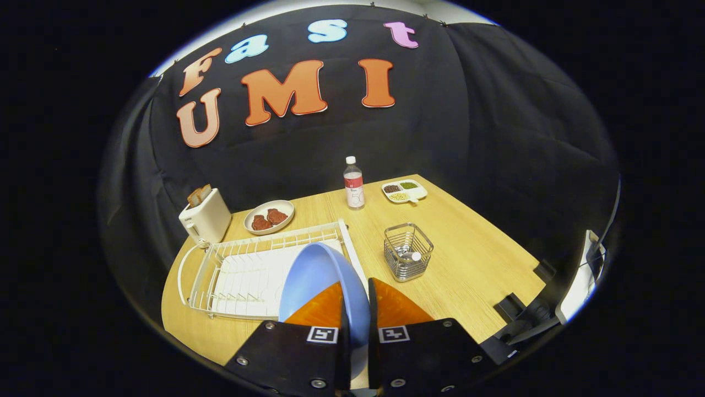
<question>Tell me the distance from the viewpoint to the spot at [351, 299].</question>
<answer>About 3.9 in</answer>
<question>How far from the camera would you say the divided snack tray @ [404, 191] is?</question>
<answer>About 25.4 in</answer>
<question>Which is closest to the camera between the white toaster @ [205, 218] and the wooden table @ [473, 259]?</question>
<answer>The wooden table</answer>
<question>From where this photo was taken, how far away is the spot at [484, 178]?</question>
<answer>About 29.8 in</answer>
